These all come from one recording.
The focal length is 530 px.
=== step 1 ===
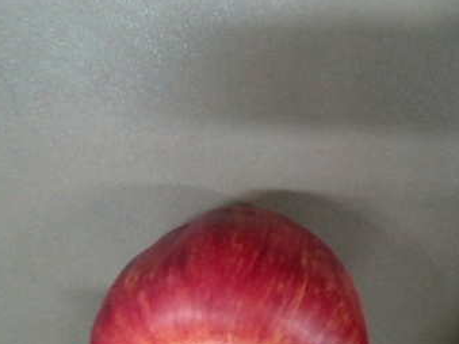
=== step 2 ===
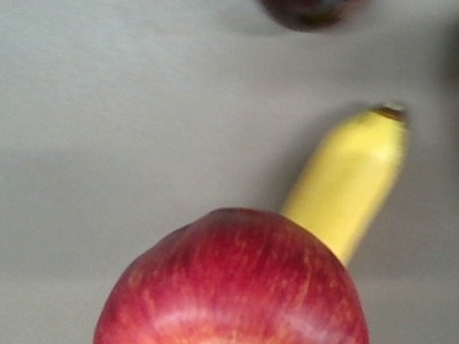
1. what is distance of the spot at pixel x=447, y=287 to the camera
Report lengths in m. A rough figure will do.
0.29 m
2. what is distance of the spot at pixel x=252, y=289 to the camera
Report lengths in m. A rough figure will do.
0.12 m
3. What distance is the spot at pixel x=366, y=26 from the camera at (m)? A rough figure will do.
0.26 m
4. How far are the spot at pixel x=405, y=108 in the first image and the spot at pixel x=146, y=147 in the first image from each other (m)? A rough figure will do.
0.08 m
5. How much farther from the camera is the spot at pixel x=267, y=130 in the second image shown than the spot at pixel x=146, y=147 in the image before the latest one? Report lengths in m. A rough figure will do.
0.10 m
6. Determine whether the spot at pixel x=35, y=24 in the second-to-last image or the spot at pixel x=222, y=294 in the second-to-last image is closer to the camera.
the spot at pixel x=222, y=294 in the second-to-last image
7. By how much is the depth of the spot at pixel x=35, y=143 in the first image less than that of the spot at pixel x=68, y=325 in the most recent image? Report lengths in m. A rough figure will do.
0.14 m
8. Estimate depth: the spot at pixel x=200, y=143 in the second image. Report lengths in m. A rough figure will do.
0.28 m
